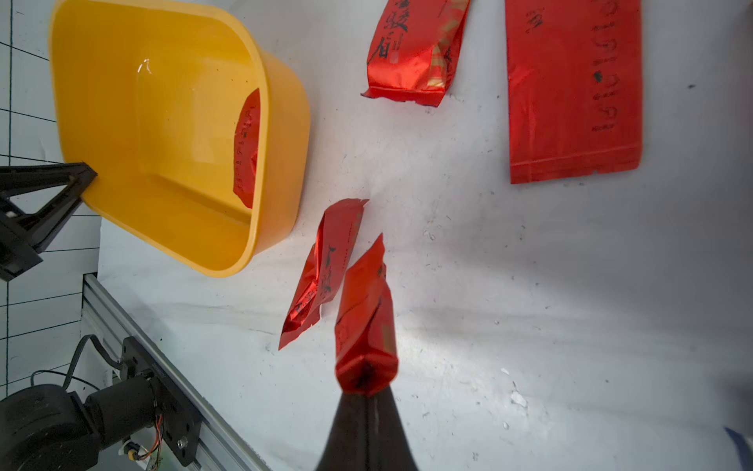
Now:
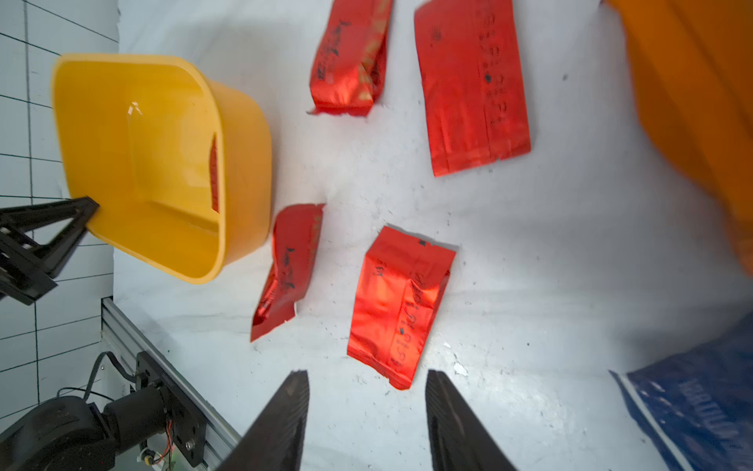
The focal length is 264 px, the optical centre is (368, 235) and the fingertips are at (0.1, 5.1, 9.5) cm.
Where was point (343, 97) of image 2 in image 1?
[408, 81]
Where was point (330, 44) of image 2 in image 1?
[396, 18]
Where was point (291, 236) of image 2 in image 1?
[335, 234]
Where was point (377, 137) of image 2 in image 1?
[439, 132]
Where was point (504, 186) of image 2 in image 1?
[597, 203]
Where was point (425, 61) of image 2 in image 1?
[515, 49]
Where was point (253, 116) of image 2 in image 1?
[297, 92]
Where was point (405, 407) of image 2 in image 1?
[446, 432]
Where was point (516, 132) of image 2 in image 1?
[625, 143]
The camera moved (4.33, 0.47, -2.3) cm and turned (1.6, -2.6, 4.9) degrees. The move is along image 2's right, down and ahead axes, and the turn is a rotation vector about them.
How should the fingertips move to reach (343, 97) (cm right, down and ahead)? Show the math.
In image 1: (408, 81)
Lens distortion: small
Corrected for the turn = (408, 81) rotated by (-1.6, 2.6, -4.9) degrees = (407, 86)
Parallax in x = 407 − 343 = 64 px
Pixels from centre = 407 − 368 = 39 px
Depth = (focal length × move right − pixels from centre × move ahead) ÷ parallax = (264 × 4.33 − 39 × (-2.3)) ÷ 64 = (1143.12 − (-89.7)) ÷ 64 = 1232.82 ÷ 64 = 19.3 cm
Right of the camera ≈ -1.8 cm
Down from the camera ≈ -9.4 cm
From the fingertips = (right, down, depth) − fingertips = (-1.8, -9.4, 19.3) − (0.1, 5.1, 9.5) = (-1.9, -14.5, 9.8) cm
Between the fingers? no
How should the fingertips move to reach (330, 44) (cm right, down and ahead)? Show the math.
In image 1: (396, 18)
Lens distortion: small
Corrected for the turn = (396, 18) rotated by (-1.6, 2.6, -4.9) degrees = (389, 27)
Parallax in x = 389 − 330 = 59 px
Pixels from centre = 389 − 368 = 21 px
Depth = (focal length × move right − pixels from centre × move ahead) ÷ parallax = (264 × 4.33 − 21 × (-2.3)) ÷ 59 = (1143.12 − (-48.3)) ÷ 59 = 1191.42 ÷ 59 = 20.2 cm
Right of the camera ≈ -2.9 cm
Down from the camera ≈ -13.6 cm
From the fingertips = (right, down, depth) − fingertips = (-2.9, -13.6, 20.2) − (0.1, 5.1, 9.5) = (-3.0, -18.7, 10.7) cm
Between the fingers? no
